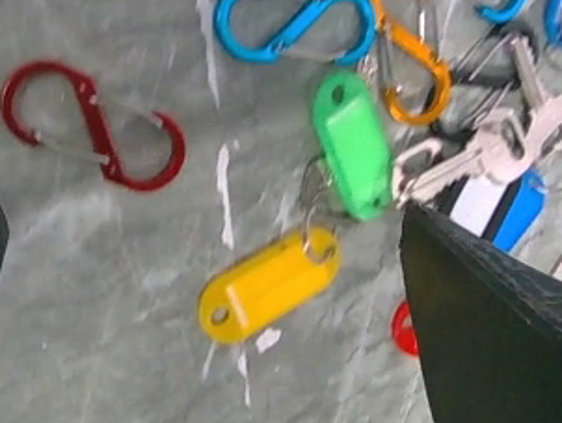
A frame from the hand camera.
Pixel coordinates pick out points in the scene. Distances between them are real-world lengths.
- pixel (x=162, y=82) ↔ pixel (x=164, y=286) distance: 2.3in
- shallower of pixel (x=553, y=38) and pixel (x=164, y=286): Pixel (x=164, y=286)
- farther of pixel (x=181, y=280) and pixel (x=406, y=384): Pixel (x=406, y=384)
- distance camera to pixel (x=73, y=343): 7.9in
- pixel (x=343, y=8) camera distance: 8.4in
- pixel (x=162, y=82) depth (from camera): 7.6in
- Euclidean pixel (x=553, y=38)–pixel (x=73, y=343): 7.4in
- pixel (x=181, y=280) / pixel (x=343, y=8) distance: 3.7in
